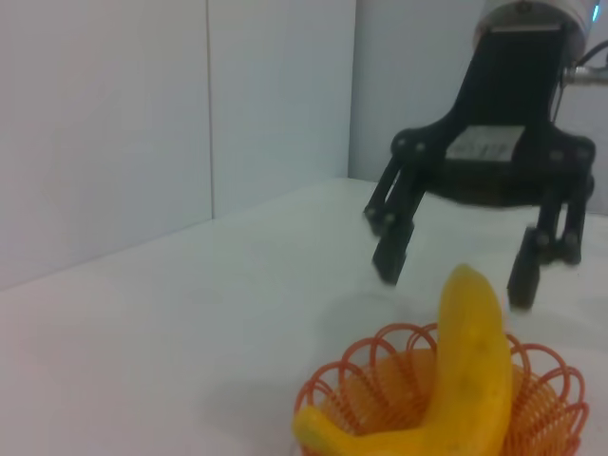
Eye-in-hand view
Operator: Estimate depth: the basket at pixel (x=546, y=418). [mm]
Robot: 325 millimetres.
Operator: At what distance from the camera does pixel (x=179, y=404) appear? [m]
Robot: 0.391 metres.
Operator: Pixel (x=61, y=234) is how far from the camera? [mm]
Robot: 600 millimetres.
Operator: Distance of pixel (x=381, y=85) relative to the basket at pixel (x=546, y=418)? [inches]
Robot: 31.9 inches.
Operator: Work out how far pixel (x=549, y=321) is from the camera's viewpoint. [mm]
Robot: 515 millimetres.
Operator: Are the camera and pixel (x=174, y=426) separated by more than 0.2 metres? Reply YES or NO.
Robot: YES.
